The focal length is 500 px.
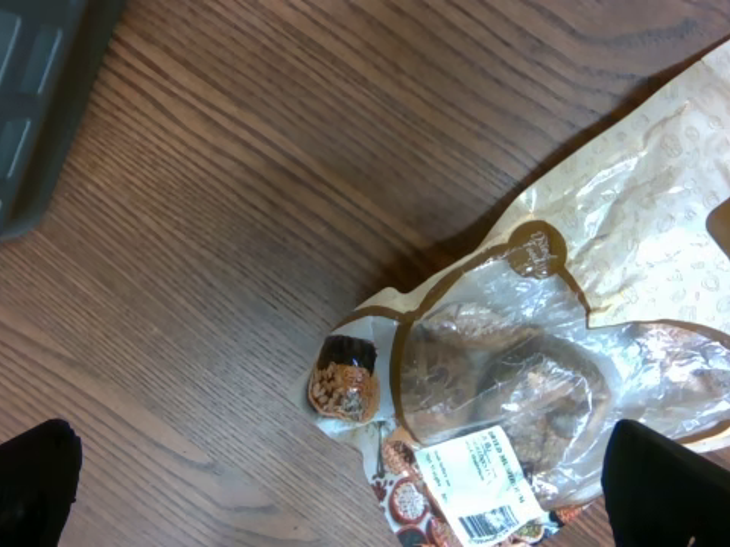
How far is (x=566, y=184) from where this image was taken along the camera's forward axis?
194 mm

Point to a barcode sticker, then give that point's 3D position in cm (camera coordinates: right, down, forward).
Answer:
(484, 485), at (5.0, 9.0, 21.2)

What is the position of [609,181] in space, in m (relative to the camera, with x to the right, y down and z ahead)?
(0.089, -0.034, 0.187)

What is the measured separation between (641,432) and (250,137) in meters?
0.191

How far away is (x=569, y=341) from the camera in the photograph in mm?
199

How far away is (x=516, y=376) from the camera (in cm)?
20.3

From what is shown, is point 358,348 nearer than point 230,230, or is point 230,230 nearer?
point 358,348

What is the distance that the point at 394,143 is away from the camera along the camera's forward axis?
21.5cm

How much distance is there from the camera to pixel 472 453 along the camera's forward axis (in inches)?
8.29

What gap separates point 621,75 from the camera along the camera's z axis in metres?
0.198

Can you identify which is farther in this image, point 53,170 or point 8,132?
point 53,170

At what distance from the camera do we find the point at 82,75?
0.699 ft

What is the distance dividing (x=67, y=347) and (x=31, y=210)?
7.8 centimetres

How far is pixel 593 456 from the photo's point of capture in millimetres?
208

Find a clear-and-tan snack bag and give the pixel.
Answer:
[560,365]

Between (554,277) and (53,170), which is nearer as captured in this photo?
(554,277)

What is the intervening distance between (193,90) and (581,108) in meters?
0.167

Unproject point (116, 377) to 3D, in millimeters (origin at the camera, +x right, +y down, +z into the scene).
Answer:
(-136, 57, 260)

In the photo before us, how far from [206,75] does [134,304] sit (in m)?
0.120
